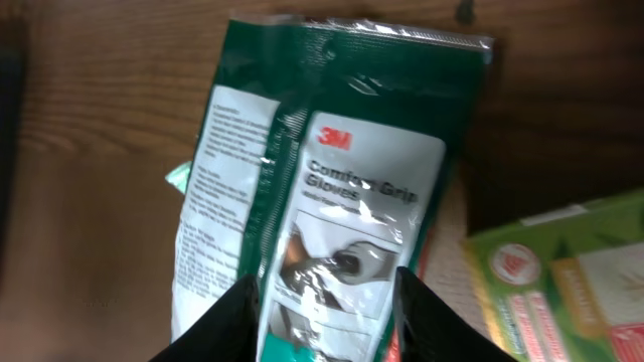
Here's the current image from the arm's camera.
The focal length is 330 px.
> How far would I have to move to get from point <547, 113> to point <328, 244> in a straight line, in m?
0.115
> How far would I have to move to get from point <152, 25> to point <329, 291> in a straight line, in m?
0.259
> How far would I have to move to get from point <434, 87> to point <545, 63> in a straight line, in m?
0.061
